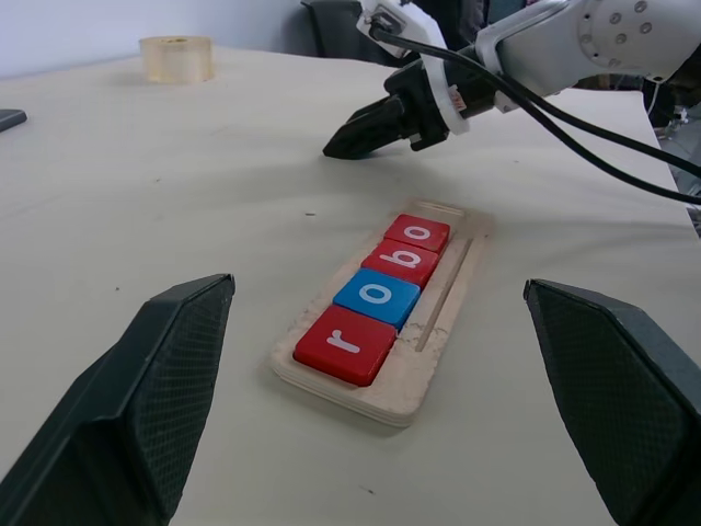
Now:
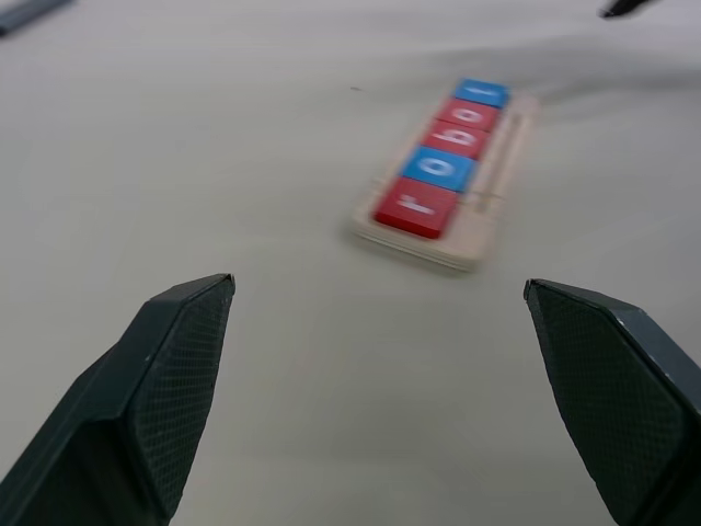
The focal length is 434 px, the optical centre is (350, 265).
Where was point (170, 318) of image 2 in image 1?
on the gripper
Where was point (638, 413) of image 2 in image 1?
on the gripper
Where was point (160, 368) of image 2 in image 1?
on the gripper
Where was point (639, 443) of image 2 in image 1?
on the gripper
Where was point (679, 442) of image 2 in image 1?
on the gripper
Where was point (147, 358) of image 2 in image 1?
on the gripper
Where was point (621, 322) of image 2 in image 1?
on the gripper
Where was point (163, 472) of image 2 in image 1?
on the gripper
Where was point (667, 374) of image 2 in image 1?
on the gripper
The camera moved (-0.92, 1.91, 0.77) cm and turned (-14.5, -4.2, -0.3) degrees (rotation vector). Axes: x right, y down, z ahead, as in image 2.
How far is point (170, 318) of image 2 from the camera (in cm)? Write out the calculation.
Same point in image 1: it moves with the camera, so can't triangulate
Depth ≈ 7.0 cm
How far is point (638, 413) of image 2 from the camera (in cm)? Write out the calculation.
Same point in image 1: it moves with the camera, so can't triangulate
Depth ≈ 6.3 cm
